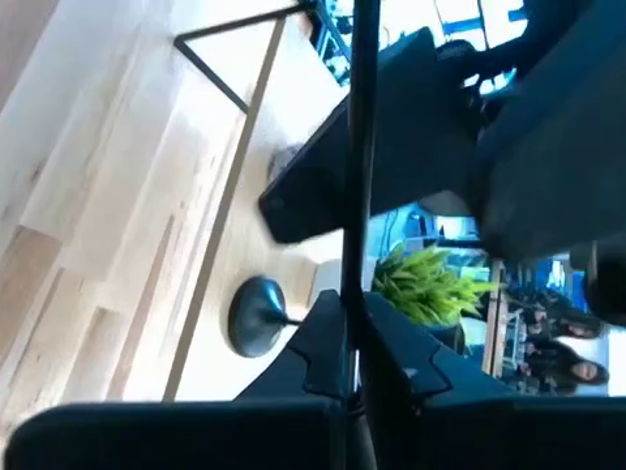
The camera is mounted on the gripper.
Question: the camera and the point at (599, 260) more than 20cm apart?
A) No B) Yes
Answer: A) No

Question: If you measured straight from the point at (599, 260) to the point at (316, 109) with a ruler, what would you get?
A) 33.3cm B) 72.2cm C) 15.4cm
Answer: A) 33.3cm

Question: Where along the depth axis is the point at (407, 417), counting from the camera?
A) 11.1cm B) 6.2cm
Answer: B) 6.2cm

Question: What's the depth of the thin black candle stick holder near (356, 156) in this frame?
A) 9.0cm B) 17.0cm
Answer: A) 9.0cm

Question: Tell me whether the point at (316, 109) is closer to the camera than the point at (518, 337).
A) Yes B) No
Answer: A) Yes

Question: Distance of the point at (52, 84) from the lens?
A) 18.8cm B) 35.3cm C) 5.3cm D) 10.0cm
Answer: B) 35.3cm

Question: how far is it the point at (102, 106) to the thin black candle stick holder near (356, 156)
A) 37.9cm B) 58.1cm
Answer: A) 37.9cm

